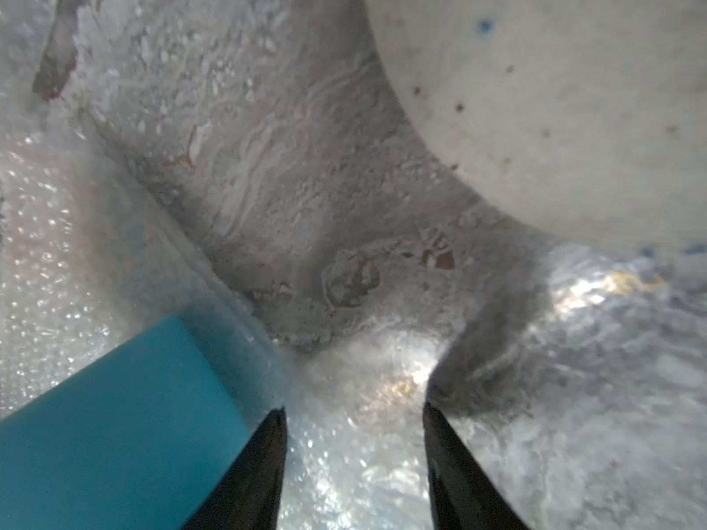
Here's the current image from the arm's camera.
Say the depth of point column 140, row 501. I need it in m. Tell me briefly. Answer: Somewhere near 0.087 m.
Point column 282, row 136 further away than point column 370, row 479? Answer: no
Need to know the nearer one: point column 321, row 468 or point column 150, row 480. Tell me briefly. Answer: Point column 150, row 480 is in front.
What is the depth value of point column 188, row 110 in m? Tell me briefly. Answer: 0.096 m or so.
